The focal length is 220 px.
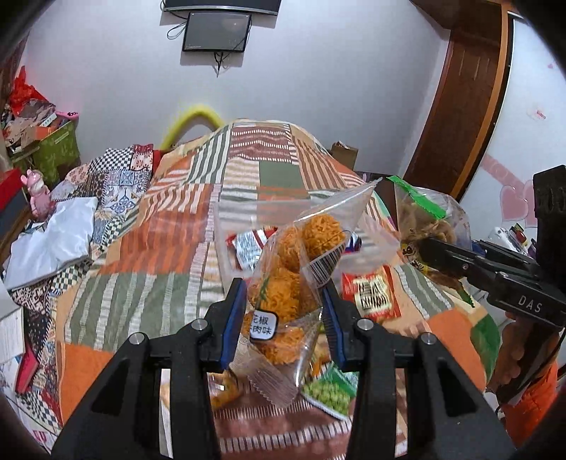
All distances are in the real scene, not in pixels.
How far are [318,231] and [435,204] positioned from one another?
9.7 centimetres

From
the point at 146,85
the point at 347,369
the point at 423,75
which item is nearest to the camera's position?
the point at 347,369

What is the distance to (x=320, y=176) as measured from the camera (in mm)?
562

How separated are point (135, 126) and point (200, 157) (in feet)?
3.662

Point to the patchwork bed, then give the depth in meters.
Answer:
(170,248), 0.317 meters

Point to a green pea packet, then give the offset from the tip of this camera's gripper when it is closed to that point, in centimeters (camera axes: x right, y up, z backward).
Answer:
(329, 389), offset (4.5, -12.5, -3.8)

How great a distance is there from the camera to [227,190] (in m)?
0.445

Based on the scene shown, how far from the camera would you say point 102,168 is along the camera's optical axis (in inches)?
25.64

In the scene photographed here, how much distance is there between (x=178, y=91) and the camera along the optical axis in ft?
3.590

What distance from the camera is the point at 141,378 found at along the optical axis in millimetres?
44

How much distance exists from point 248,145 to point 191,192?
0.237 meters

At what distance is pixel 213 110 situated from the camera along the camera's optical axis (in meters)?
1.273

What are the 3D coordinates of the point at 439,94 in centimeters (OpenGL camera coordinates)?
(155.9, 134.1, -143.7)

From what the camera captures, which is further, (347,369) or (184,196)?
(184,196)

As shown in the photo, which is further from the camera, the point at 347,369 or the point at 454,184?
the point at 454,184

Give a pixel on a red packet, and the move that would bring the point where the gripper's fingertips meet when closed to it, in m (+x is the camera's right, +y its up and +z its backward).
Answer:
(371, 297), offset (0.117, -0.057, -0.132)

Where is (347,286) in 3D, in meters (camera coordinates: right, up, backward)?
(0.081, -0.074, -0.265)

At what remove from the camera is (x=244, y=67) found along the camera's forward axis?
112.7 cm

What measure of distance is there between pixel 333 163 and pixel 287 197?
277 millimetres

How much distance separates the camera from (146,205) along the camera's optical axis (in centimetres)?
43.1
